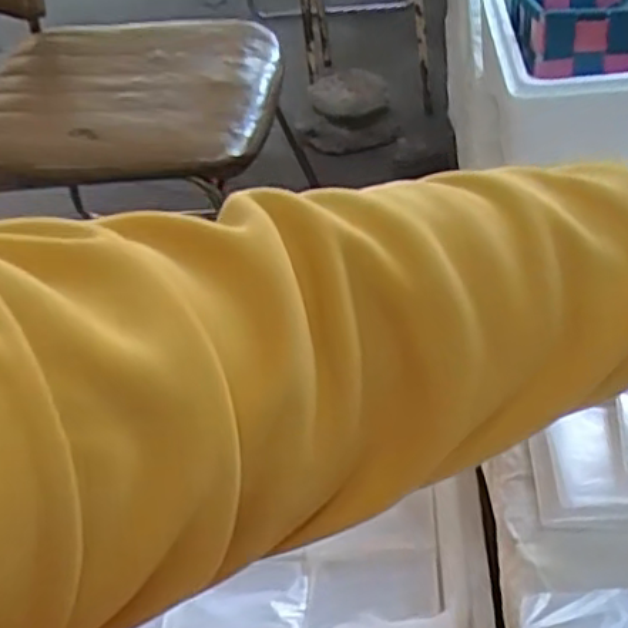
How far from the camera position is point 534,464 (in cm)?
41.1

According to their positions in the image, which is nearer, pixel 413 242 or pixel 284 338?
pixel 284 338

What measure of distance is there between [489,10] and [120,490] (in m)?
0.518

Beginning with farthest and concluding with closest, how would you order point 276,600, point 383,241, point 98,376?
point 276,600
point 383,241
point 98,376

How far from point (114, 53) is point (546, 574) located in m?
0.961

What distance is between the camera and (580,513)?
0.385 metres

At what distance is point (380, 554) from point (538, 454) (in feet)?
0.483

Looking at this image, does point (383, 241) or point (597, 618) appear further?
point (597, 618)

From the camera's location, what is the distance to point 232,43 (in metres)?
1.126

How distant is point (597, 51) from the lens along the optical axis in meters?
0.569

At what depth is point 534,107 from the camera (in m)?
0.536

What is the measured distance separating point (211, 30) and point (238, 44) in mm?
45

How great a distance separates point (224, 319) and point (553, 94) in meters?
0.378

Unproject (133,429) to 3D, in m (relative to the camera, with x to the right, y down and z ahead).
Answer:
(-0.041, 0.027, 0.201)

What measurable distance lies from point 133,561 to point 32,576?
0.085 ft

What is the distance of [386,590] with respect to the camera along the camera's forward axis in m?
0.502

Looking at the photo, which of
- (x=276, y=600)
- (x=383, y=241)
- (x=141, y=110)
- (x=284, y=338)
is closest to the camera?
(x=284, y=338)

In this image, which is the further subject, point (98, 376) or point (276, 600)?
point (276, 600)

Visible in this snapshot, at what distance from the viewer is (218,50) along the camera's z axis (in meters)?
1.130

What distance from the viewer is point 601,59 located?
559 millimetres

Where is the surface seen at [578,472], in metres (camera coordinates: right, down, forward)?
(0.132, 0.079, 0.394)

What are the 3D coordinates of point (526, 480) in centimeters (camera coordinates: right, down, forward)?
(11.0, 8.6, 41.3)

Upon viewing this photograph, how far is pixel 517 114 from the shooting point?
0.544m
